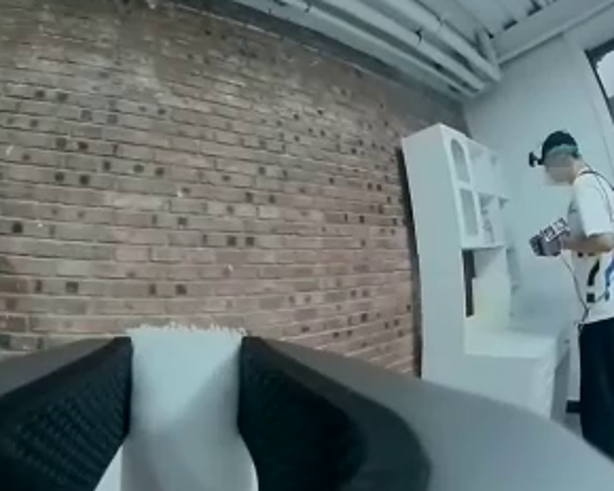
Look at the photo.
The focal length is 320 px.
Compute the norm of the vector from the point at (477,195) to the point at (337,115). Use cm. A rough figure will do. 93 cm
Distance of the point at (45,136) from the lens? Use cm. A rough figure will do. 74 cm
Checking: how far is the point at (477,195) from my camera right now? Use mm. 1861 mm
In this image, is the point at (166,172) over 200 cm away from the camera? no
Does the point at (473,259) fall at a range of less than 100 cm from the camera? no
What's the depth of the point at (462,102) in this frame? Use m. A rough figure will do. 2.73 m
